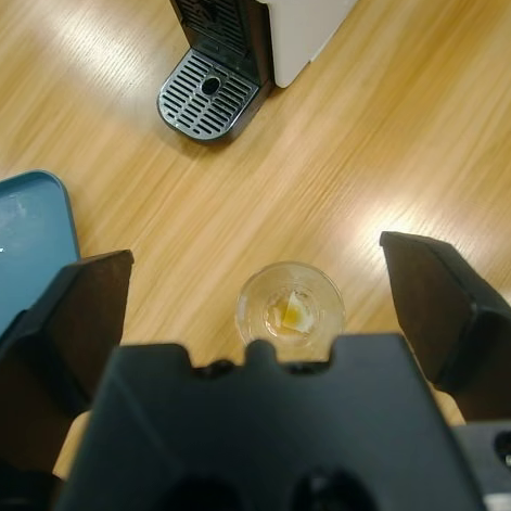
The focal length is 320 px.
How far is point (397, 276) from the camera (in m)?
0.12
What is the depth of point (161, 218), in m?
0.31
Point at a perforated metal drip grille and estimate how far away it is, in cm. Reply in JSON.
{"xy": [203, 98], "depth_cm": 29.9}
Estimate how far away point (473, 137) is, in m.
0.29
